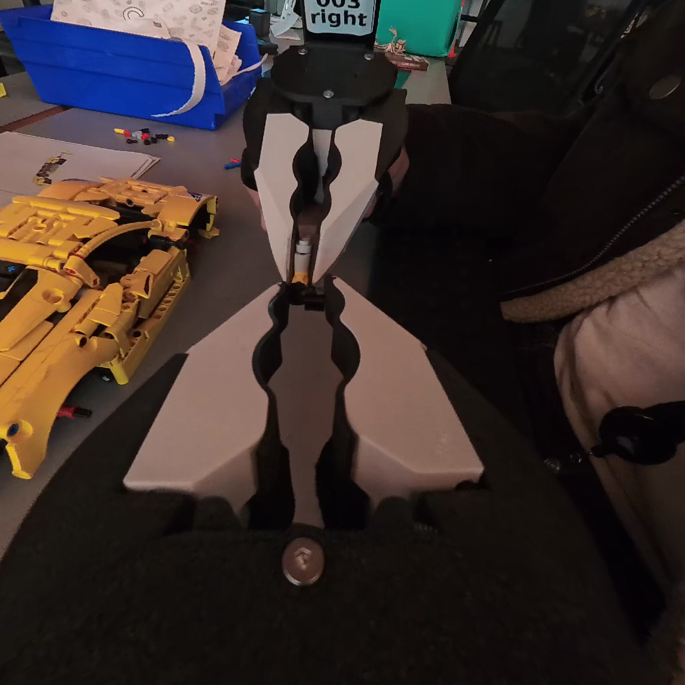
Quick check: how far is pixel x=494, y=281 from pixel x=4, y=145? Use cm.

54.4

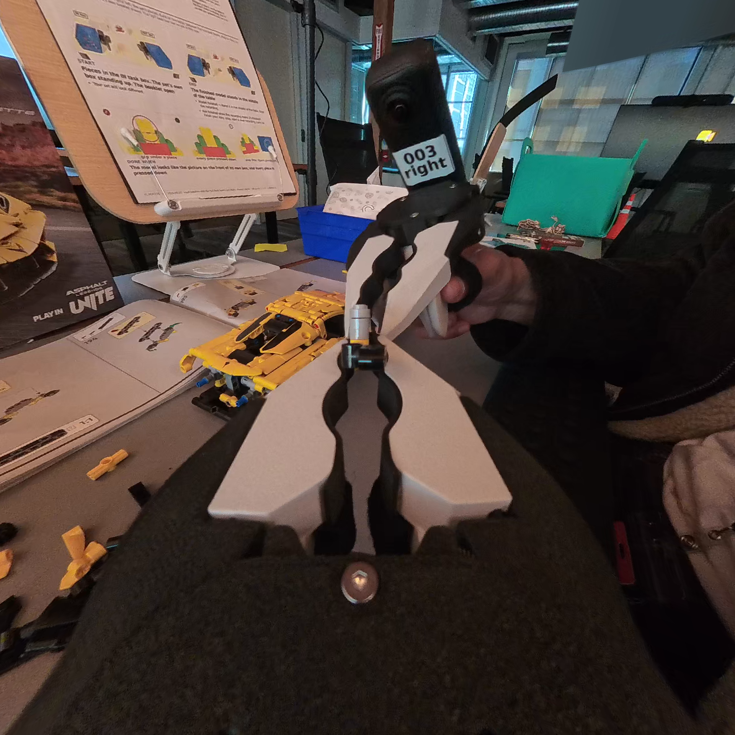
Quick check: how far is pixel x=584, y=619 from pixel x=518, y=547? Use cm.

1.2

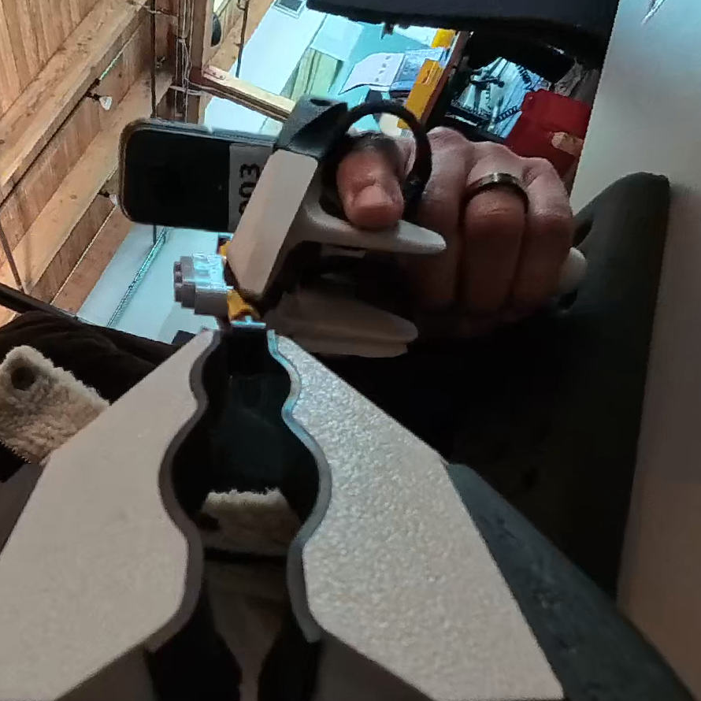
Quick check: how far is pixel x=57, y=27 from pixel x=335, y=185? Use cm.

566.2

